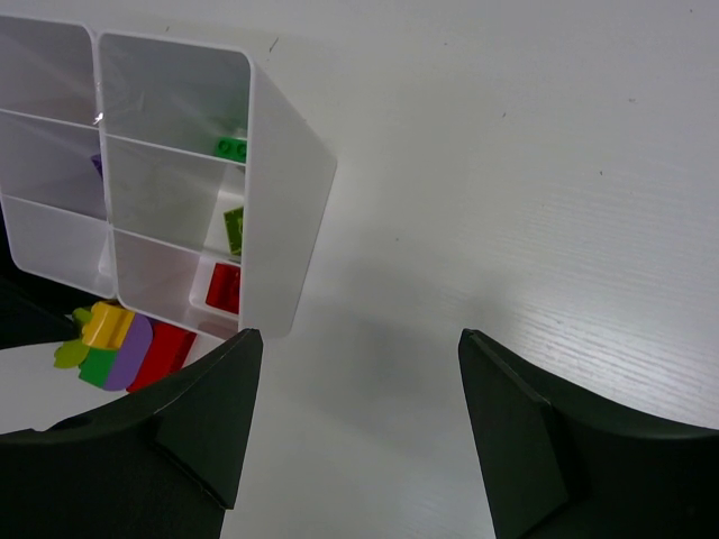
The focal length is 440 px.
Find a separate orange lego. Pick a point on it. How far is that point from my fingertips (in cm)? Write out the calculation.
Where the fingertips would meet: at (359, 339), depth ≈ 14.9 cm
Separate orange lego: at (106, 331), depth ≈ 30.7 cm
Ahead = object depth - fingertip depth = 30.7 - 14.9 = 15.8 cm
Right of the fingertips ≈ -18.0 cm
Down from the fingertips ≈ 1.8 cm
Distance = sqrt(ahead^2 + right^2 + down^2) = sqrt(15.8^2 + (-18.0)^2 + 1.8^2) = 24.0 cm
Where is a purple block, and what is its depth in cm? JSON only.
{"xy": [138, 339], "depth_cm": 31.5}
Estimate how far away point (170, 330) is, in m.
0.318
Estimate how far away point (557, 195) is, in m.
0.286
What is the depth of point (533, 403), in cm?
8.6
